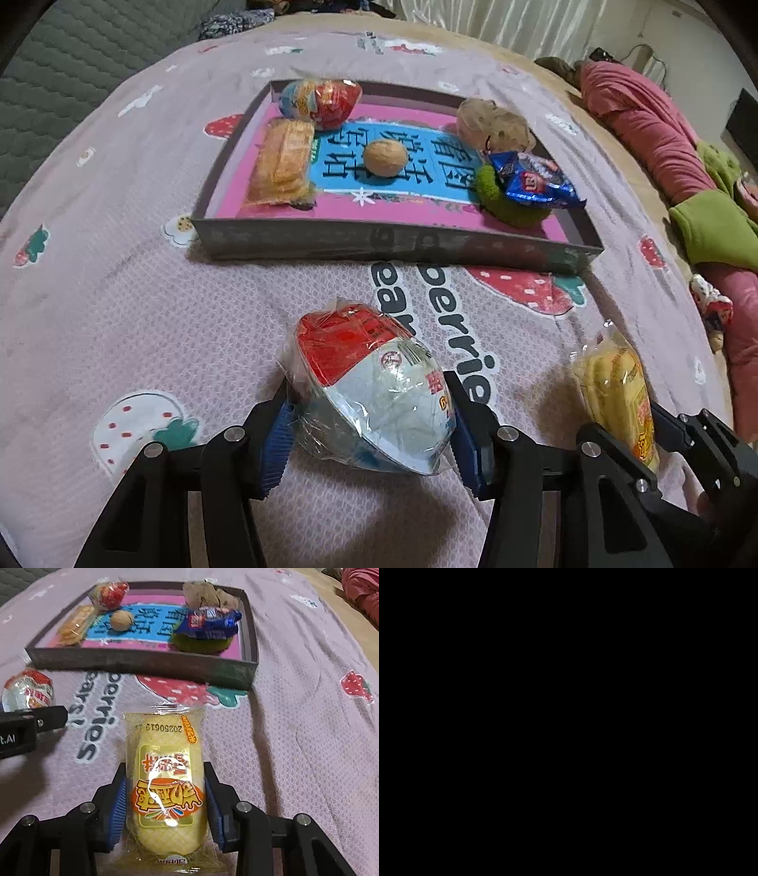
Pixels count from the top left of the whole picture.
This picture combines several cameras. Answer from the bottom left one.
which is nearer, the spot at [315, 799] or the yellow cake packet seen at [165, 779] The closer one is the yellow cake packet seen at [165, 779].
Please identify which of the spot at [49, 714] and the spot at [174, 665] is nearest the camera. The spot at [49, 714] is nearer.
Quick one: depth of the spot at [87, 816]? It's about 0.066 m away.
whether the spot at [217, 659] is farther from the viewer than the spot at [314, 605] no
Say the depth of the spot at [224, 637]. The camera is 0.212 m from the spot at [224, 637].
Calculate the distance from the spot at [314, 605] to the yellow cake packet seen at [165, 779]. Somewhere around 0.529 m.
